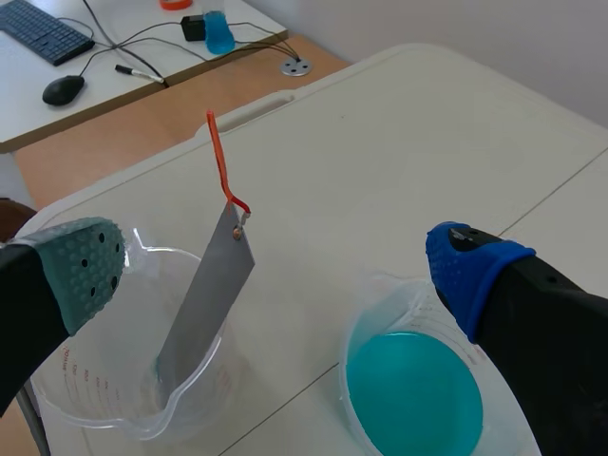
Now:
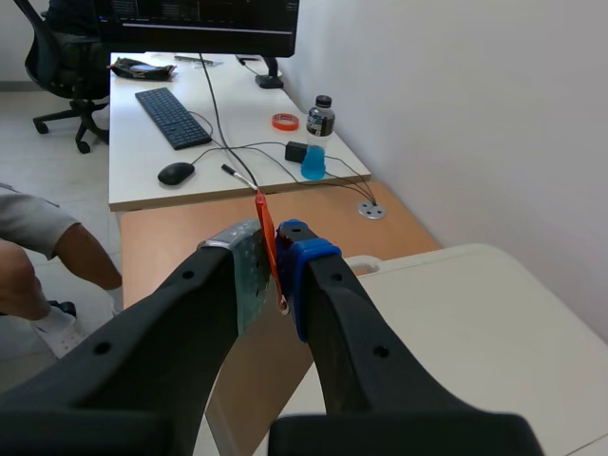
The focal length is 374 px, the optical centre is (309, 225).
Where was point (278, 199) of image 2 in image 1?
[192, 85]
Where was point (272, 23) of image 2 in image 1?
out of view
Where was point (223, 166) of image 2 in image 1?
[117, 67]
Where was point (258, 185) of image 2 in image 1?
[164, 76]
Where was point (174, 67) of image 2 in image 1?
out of view
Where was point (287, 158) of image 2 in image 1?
[188, 38]
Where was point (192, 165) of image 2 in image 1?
[80, 77]
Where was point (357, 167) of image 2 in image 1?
[269, 26]
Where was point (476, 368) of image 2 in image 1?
[420, 163]
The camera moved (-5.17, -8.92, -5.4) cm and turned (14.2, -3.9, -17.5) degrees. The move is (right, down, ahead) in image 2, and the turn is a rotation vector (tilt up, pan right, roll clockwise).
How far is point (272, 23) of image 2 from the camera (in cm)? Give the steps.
In image 1: out of view, so can't triangulate
Estimated depth ~ 117.6 cm
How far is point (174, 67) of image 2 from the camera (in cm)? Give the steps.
In image 1: out of view, so can't triangulate
Estimated depth ~ 142.0 cm
